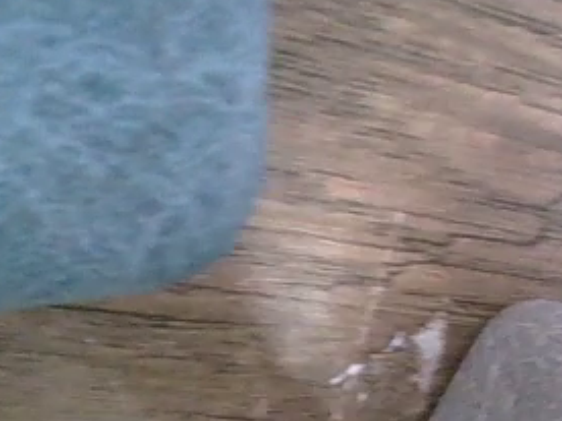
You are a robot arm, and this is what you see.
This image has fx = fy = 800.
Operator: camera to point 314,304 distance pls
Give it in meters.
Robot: Point 314,304 sits 0.095m from the camera.
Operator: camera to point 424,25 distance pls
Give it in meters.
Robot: Point 424,25 sits 0.089m from the camera.
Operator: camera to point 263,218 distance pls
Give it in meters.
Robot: Point 263,218 sits 0.090m from the camera.
